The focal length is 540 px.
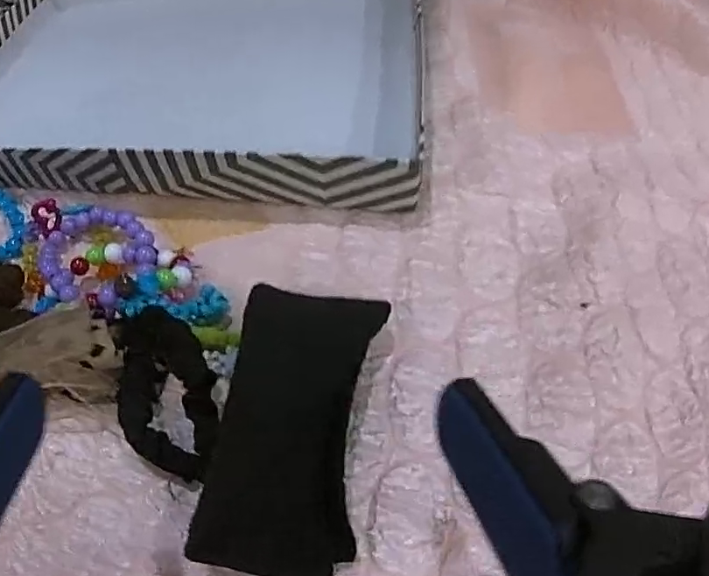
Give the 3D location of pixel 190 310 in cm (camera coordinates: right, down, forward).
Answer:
(-6.7, 1.0, 21.2)

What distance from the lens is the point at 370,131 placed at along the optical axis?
282mm

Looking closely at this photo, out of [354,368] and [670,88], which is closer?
[354,368]

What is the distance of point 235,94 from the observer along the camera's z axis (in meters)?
0.302

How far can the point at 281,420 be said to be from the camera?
0.164 metres

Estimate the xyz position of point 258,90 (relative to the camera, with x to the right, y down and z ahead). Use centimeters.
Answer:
(-5.5, -11.9, 30.5)

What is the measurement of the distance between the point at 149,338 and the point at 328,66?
0.207m

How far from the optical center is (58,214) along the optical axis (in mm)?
247

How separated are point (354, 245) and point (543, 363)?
0.099m

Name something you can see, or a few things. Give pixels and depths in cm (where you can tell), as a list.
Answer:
- black pouch (287, 441): 16.1 cm
- tangled beaded bracelets (103, 266)
- striped box (173, 170): 23.9 cm

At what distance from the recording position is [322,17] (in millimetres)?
345

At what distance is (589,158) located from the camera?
0.270m

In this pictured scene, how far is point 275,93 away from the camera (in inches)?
11.88

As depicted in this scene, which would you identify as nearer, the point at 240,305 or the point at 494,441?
the point at 494,441

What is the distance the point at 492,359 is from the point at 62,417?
177mm

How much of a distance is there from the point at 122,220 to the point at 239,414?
0.426 ft

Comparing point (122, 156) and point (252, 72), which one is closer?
point (122, 156)

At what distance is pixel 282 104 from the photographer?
29.6 centimetres
